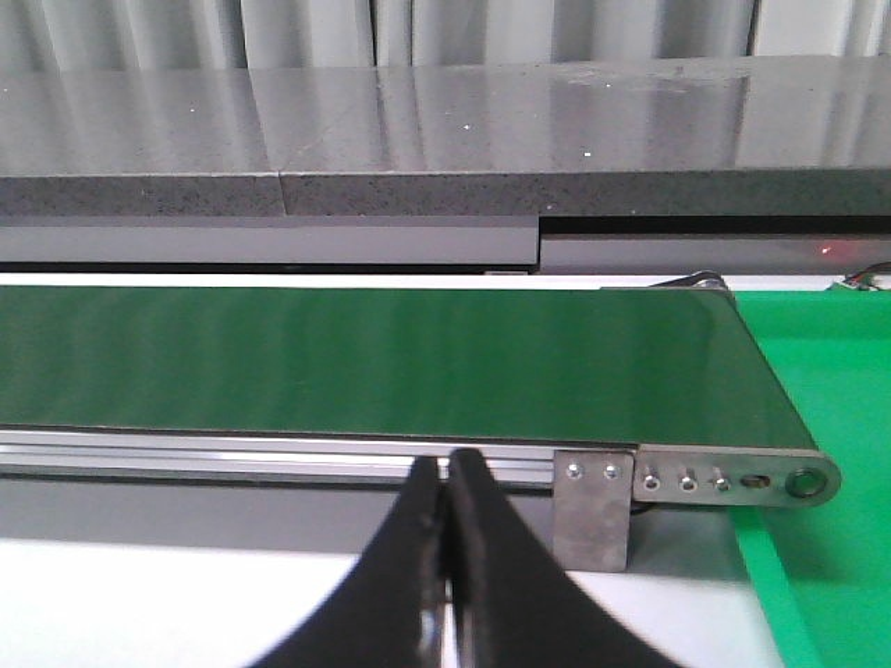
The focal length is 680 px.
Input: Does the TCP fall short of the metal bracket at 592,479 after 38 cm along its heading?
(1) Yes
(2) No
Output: 2
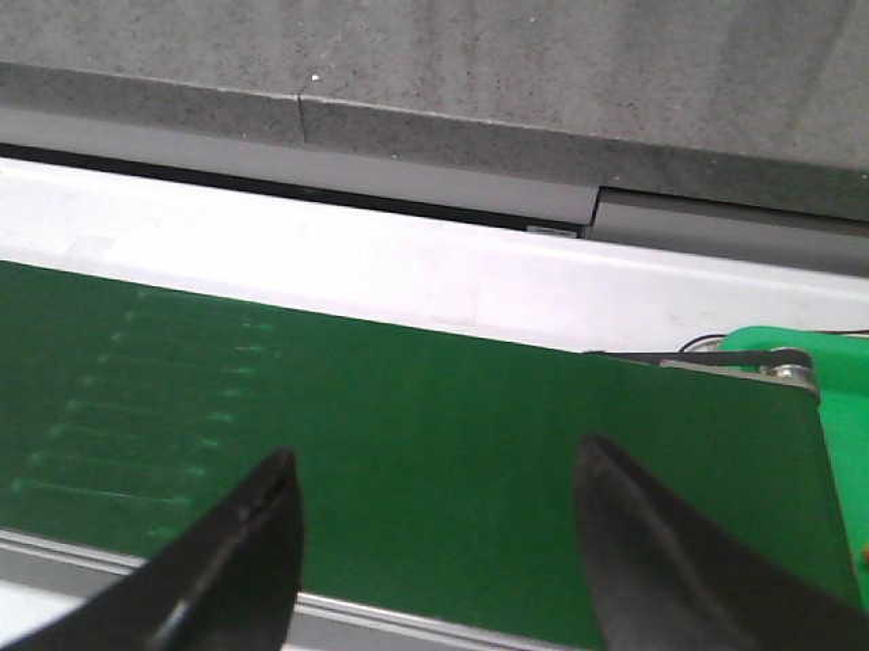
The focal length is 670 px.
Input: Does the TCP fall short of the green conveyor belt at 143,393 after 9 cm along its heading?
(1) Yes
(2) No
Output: 1
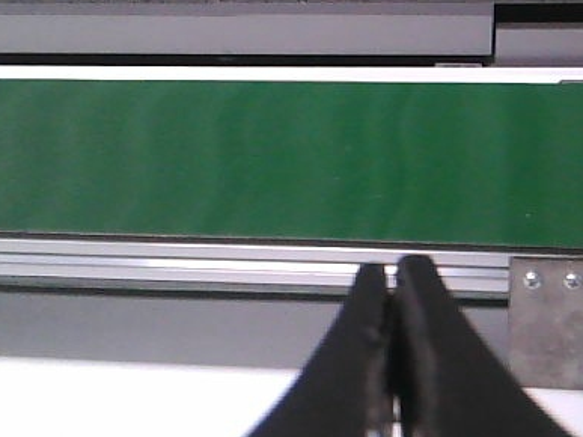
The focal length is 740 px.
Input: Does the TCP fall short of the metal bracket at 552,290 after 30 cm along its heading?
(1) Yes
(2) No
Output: 2
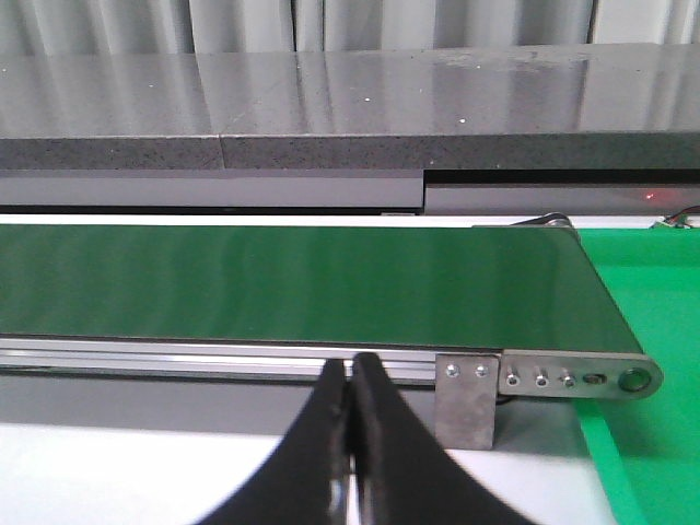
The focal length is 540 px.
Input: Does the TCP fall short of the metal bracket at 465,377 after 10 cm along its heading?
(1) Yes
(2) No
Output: 1
